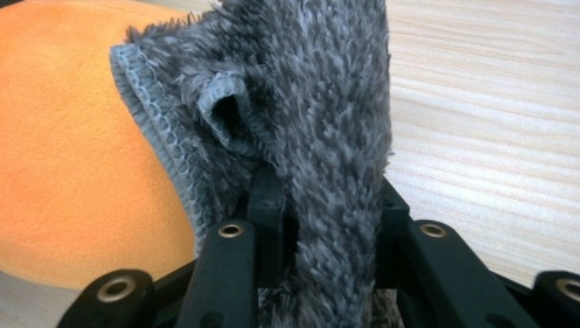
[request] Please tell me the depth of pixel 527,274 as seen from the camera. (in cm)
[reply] About 14.0 cm.
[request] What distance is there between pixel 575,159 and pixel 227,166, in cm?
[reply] My estimate is 19.1 cm.
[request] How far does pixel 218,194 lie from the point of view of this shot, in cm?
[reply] Maybe 9.7 cm.
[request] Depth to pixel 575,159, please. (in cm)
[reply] I'd estimate 16.4 cm.
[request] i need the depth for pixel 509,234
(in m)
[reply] Roughly 0.149 m from the viewpoint.
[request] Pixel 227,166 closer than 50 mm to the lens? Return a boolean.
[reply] False
